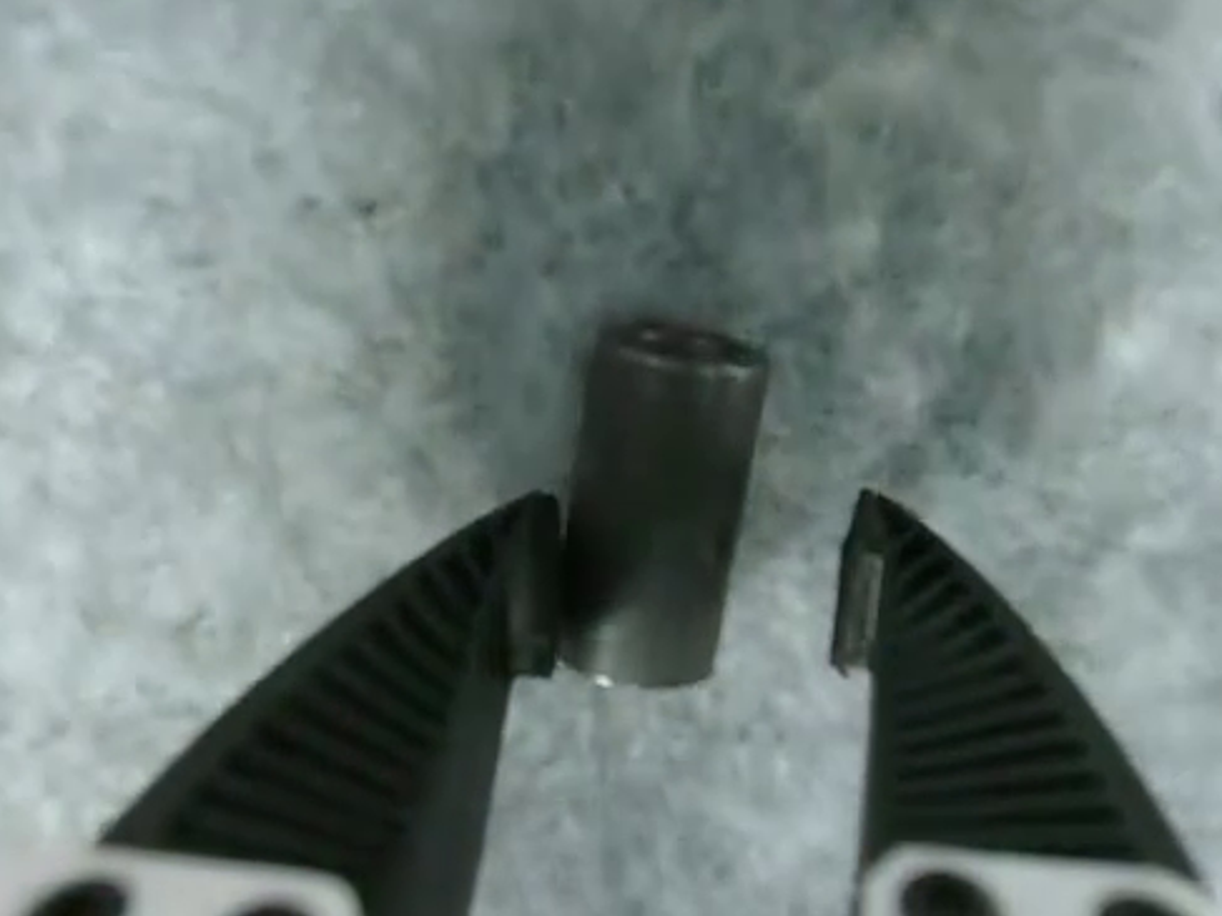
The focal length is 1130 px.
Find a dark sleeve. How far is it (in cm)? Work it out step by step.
Location: (671, 470)
Endpoints: (621, 682), (686, 324)
Apparent size = √((686 − 621)² + (682 − 324)²) = 364 px
Real size ≈ 3.7 cm
Depth = focal length × real size ÷ apparent size = 1130 × 3.7 ÷ 364 = 11.5 cm
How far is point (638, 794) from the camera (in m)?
0.13
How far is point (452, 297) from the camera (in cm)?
11.8
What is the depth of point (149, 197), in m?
0.12
